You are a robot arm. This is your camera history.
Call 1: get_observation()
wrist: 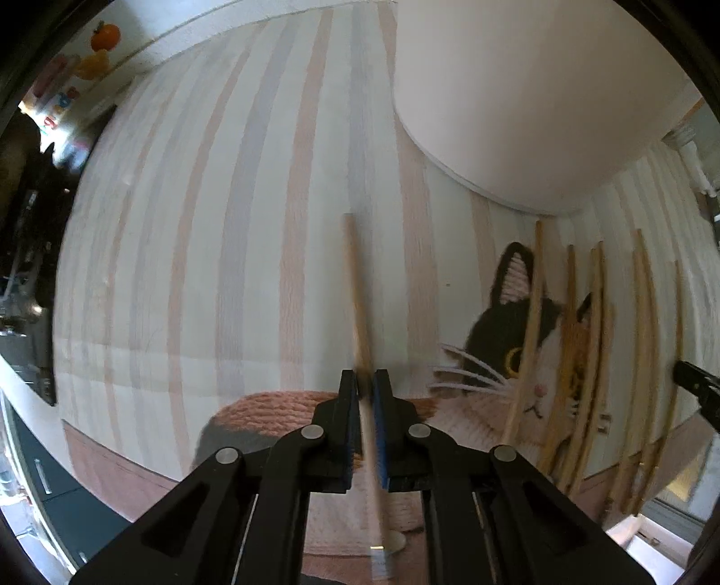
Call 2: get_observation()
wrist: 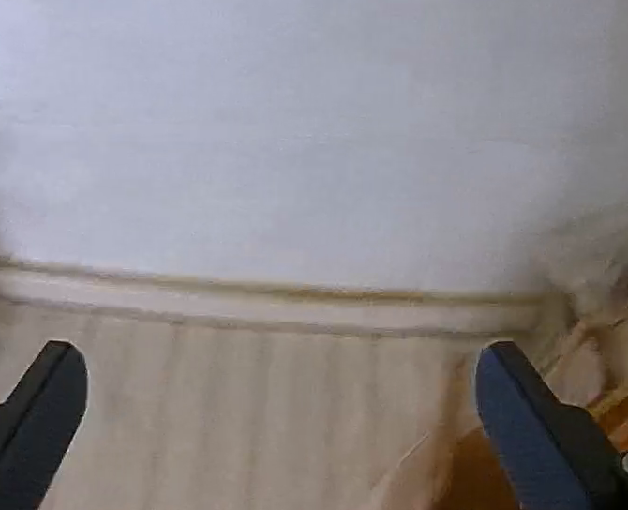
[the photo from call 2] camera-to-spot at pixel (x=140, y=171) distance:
38.8 cm.
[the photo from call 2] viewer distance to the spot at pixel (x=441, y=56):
30.8 cm.
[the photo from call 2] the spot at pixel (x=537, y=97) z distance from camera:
32.8 cm.
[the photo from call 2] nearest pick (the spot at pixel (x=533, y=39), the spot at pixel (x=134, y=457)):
The spot at pixel (x=533, y=39).
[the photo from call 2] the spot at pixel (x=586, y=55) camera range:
30.0 cm.
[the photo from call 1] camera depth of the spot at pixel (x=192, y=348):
13.5 cm.
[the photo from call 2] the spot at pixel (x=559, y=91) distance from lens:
32.2 cm.
